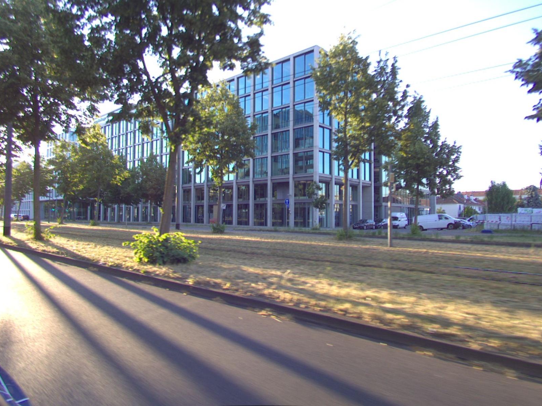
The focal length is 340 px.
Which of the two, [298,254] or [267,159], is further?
[267,159]

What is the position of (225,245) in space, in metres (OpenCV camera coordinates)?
(-1.94, 1.80, 14.53)

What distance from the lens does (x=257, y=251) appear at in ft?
38.0

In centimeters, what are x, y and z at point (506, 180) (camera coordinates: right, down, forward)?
(3116, -287, 4536)

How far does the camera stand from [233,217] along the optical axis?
55918mm

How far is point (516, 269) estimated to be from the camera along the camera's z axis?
8.12 m

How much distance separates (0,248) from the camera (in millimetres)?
14003

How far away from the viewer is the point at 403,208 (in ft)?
219

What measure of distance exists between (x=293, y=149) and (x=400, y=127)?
106 feet

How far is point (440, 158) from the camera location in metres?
25.2

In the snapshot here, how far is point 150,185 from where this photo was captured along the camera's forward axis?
172 feet

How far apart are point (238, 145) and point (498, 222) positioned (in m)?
27.4

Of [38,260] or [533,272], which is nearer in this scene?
[533,272]

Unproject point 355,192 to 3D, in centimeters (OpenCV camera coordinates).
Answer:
(1474, -183, 5920)

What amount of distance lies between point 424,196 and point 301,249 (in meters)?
19.2

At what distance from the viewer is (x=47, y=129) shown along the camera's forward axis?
1673cm

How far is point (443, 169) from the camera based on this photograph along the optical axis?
25475 mm

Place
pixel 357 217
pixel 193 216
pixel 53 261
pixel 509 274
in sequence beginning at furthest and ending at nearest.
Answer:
pixel 193 216, pixel 357 217, pixel 53 261, pixel 509 274

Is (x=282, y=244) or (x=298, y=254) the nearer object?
(x=298, y=254)

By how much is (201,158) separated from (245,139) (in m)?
3.83

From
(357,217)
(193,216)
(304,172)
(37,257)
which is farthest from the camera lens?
(193,216)

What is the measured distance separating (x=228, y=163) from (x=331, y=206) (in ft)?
95.5

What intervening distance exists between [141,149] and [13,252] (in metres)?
67.1
